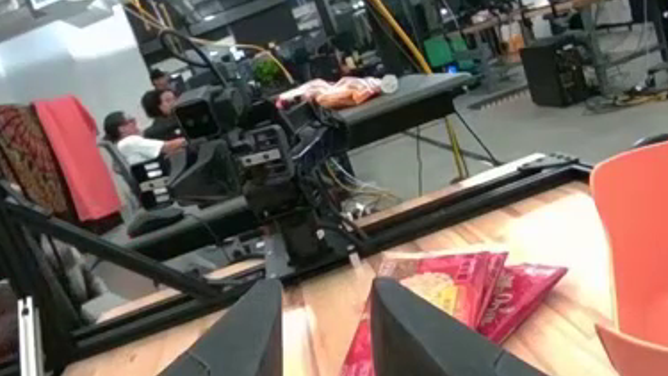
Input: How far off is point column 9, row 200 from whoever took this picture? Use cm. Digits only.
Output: 68.7
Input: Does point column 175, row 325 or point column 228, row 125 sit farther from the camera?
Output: point column 175, row 325
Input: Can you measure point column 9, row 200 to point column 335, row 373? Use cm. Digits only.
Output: 47.1
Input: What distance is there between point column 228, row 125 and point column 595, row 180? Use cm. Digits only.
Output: 36.5
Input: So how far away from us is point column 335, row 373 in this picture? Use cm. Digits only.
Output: 50.4
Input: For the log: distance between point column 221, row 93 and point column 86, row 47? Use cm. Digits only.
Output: 468.2
